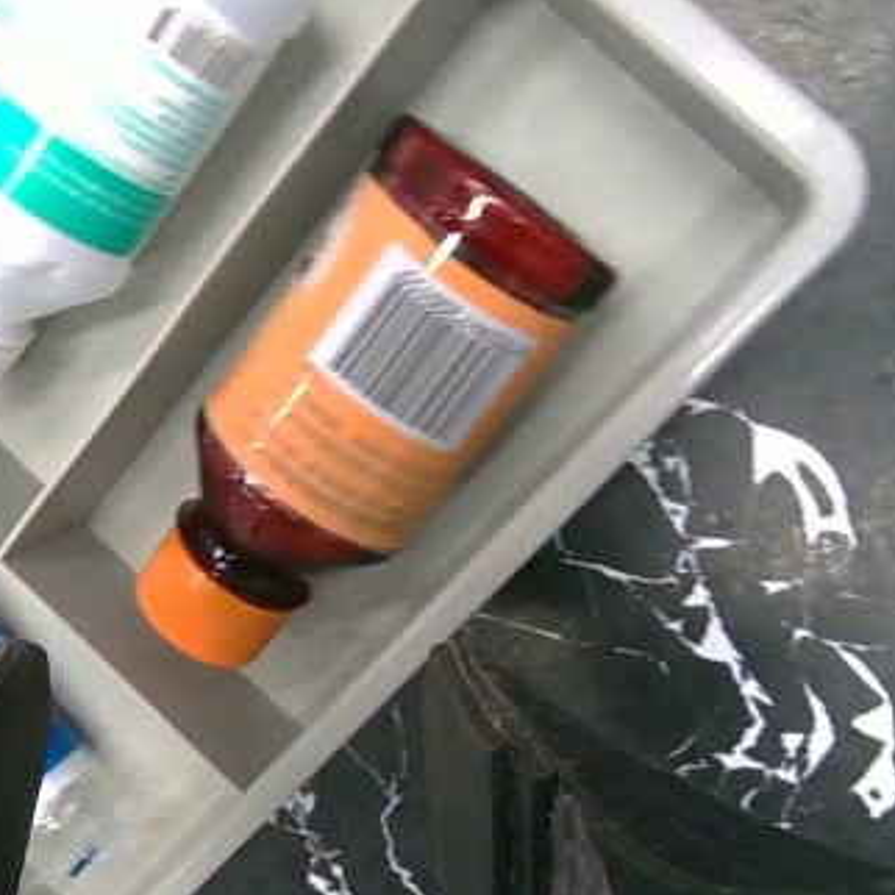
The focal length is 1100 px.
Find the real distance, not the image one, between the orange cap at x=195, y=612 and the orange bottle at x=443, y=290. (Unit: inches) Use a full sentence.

From the orange cap at x=195, y=612 to the orange bottle at x=443, y=290 it is 2.9in.

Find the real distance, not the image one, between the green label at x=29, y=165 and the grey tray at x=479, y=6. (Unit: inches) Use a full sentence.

From the green label at x=29, y=165 to the grey tray at x=479, y=6 it is 3.3in.

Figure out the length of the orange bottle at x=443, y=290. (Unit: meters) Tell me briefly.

Physically, the orange bottle at x=443, y=290 is about 0.098m in length.

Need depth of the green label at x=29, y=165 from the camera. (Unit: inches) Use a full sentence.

The camera is separated from the green label at x=29, y=165 by 7.0in.

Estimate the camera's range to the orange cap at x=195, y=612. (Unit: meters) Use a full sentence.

Relative to the camera, the orange cap at x=195, y=612 sits at a depth of 0.198m.

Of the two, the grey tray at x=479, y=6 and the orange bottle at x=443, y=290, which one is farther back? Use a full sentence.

Between the grey tray at x=479, y=6 and the orange bottle at x=443, y=290, the more distant from the lens is the grey tray.

